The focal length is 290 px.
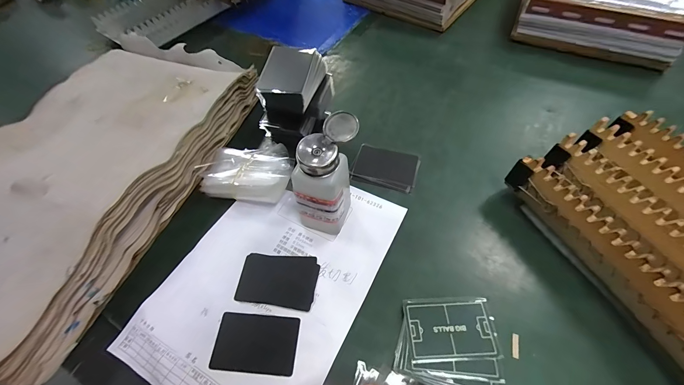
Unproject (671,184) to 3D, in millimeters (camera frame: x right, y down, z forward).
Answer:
(352, -8, 314)

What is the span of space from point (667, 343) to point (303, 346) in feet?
1.11

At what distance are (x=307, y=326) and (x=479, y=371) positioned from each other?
0.17m

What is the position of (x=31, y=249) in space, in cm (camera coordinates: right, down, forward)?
(-30.2, 5.5, 28.5)

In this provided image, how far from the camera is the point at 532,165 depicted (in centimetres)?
33.1

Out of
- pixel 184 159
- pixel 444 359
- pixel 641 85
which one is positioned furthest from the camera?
pixel 641 85

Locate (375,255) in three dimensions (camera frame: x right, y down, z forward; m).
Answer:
(0.040, 0.075, 0.349)

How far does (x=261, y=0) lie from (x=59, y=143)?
508 mm

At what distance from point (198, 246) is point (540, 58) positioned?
65.9 cm

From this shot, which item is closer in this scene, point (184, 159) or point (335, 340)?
point (335, 340)

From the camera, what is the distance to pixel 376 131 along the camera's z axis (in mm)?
459

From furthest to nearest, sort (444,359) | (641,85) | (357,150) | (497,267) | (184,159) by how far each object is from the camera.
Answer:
(641,85), (357,150), (184,159), (497,267), (444,359)

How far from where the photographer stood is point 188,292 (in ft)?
1.07

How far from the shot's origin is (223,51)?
65.3 cm

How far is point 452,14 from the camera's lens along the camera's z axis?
0.60 metres

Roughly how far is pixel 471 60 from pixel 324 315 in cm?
51.4

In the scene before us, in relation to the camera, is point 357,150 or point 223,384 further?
point 357,150

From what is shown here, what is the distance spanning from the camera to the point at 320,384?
11.03 inches

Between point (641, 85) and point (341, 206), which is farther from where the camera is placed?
point (641, 85)

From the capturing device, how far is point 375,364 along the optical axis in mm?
287

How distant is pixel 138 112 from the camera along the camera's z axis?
43.5 centimetres

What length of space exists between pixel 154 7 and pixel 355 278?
830 millimetres

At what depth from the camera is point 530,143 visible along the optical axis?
42.8 cm
